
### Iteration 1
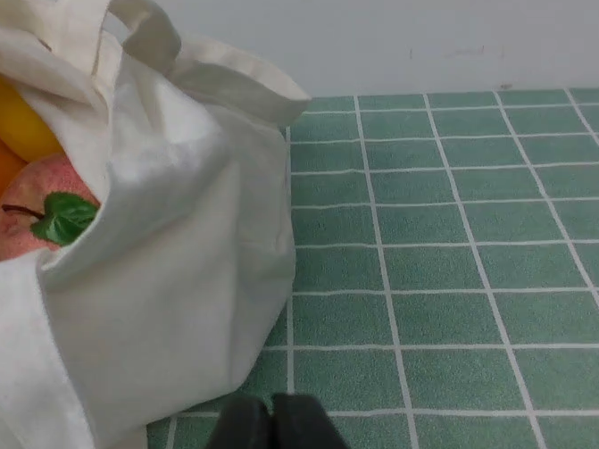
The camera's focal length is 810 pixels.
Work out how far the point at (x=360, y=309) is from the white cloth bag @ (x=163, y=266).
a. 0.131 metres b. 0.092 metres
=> a
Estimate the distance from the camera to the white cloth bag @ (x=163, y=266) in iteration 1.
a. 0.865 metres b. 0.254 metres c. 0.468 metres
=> b

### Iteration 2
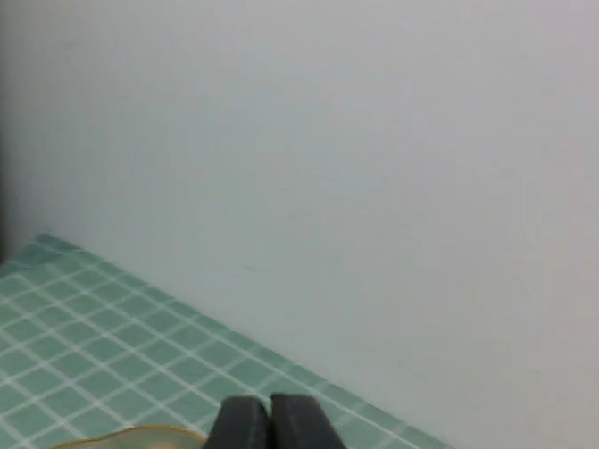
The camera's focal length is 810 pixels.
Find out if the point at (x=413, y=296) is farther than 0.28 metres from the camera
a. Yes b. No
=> a
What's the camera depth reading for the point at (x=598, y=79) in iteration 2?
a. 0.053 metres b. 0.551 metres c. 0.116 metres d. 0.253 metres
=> b
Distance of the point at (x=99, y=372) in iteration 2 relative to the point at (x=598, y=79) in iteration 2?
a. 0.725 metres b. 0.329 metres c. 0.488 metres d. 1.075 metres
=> c
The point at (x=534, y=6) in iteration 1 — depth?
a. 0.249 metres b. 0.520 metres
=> b
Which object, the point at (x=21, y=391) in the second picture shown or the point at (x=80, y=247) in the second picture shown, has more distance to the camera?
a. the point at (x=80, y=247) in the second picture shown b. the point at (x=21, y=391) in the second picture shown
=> a
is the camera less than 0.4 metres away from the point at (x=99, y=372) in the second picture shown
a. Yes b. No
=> b
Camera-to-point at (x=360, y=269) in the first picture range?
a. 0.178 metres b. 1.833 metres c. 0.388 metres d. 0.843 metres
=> c
